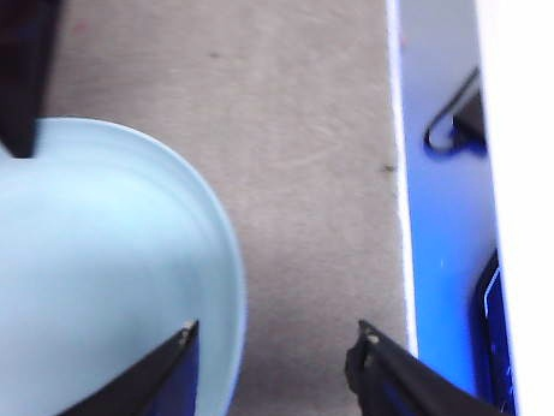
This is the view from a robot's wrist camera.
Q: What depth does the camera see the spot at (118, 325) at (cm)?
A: Around 22.2 centimetres.
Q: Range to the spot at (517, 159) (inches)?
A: 12.7 inches or so.
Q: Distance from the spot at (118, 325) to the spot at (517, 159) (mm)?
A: Approximately 241 millimetres.
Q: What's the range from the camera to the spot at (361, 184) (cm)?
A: Maybe 34.2 centimetres.
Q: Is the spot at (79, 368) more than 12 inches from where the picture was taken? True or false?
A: false
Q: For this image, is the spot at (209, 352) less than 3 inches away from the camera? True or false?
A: false
